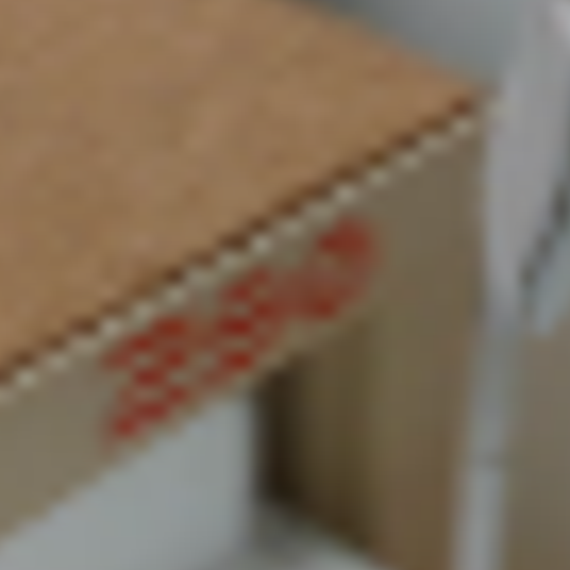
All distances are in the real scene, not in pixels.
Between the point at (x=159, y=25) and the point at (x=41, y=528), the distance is 5 inches.
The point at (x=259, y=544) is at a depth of 18 inches.
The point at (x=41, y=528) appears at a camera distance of 16 inches.
